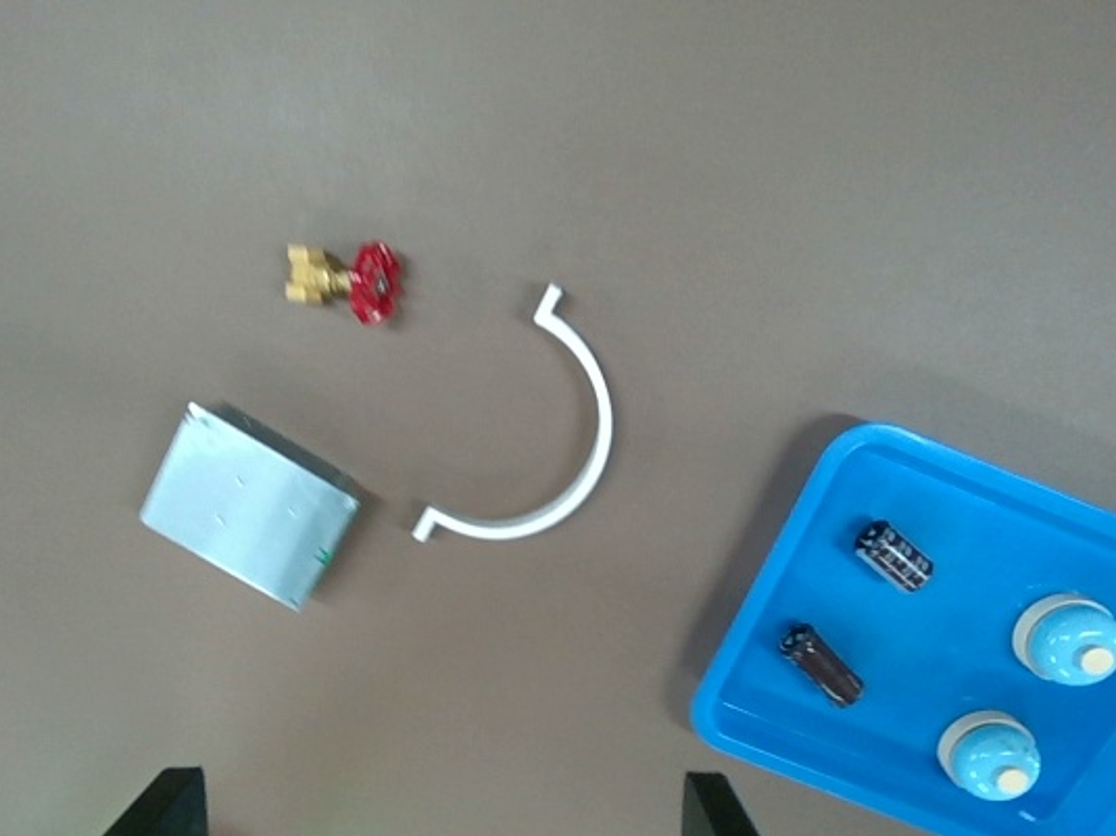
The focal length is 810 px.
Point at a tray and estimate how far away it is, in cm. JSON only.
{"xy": [1010, 541], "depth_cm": 56.5}
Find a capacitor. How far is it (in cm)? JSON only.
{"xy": [806, 647], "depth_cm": 57.2}
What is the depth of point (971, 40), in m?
0.483
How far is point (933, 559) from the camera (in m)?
0.574
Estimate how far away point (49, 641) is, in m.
0.648
